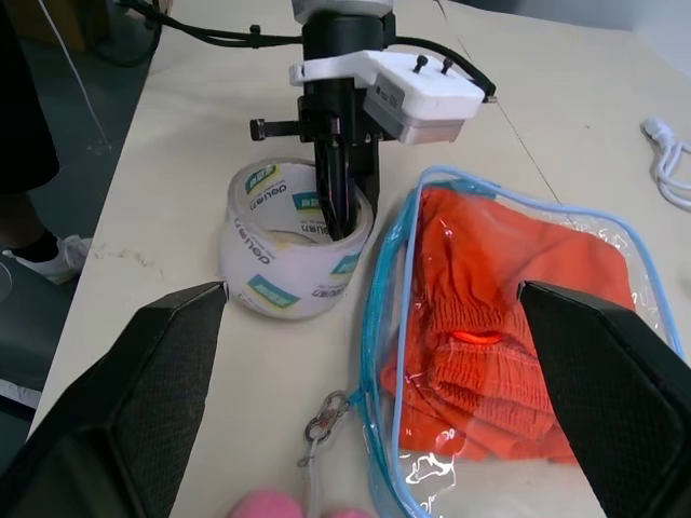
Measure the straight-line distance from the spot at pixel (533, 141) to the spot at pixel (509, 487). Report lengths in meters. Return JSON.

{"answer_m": 0.38}

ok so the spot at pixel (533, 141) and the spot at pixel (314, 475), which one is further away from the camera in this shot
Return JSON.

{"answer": "spot at pixel (533, 141)"}

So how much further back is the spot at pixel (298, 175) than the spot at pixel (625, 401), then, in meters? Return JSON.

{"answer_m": 0.21}

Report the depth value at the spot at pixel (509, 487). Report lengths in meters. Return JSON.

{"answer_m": 0.23}

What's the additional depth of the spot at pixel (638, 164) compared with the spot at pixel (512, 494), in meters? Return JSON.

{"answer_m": 0.26}

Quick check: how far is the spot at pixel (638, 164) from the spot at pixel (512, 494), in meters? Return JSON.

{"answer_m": 0.43}

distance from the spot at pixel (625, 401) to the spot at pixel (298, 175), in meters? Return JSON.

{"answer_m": 0.23}

